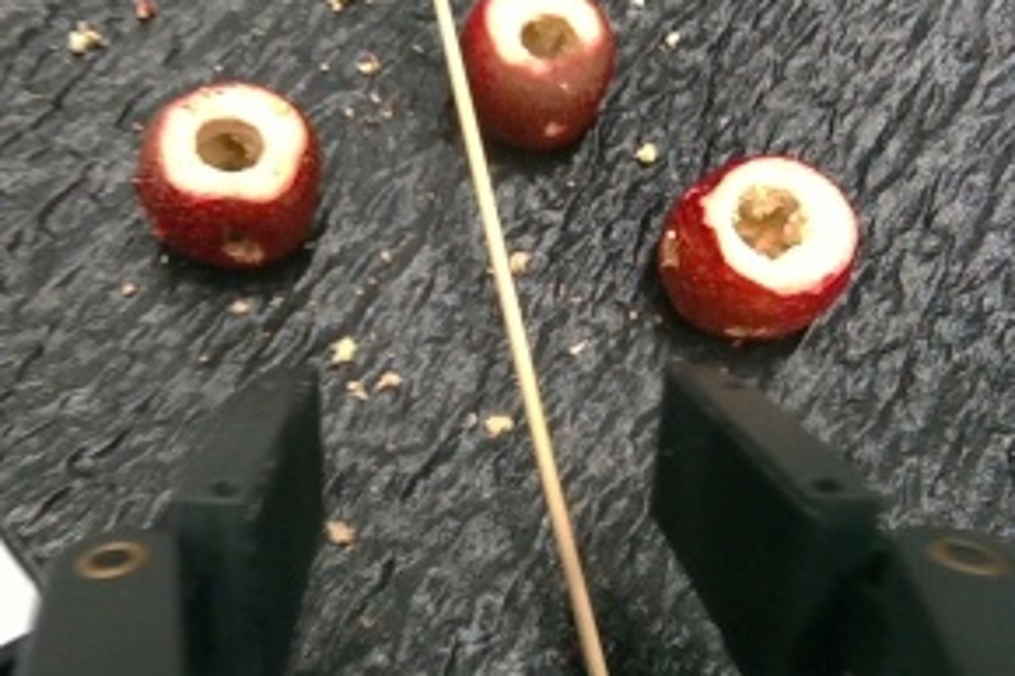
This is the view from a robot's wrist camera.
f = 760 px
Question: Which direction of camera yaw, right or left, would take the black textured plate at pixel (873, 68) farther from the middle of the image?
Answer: left

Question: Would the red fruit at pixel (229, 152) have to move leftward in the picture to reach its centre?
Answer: no

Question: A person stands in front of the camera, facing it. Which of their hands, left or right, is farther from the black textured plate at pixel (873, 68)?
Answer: right

